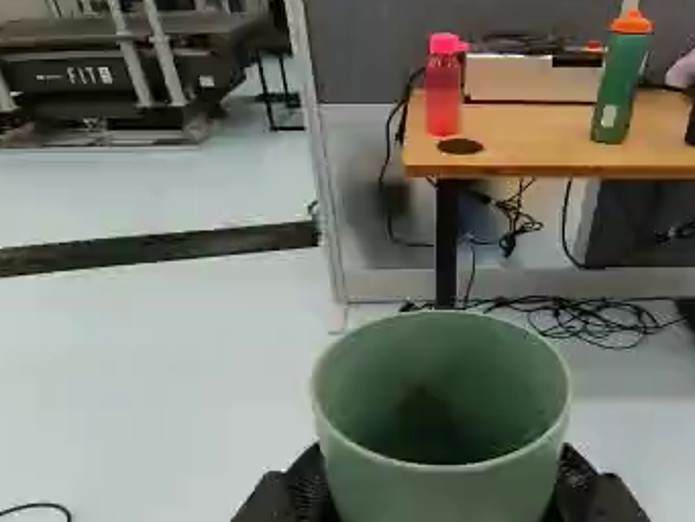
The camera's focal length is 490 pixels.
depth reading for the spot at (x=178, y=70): 3.27 meters
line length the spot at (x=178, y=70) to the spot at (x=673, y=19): 2.70 meters
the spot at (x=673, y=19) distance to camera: 1.25 meters
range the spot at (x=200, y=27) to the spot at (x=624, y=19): 2.92 meters
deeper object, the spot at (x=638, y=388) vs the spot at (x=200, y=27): the spot at (x=200, y=27)
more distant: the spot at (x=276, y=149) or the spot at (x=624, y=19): the spot at (x=276, y=149)
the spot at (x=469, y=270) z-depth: 1.60 meters
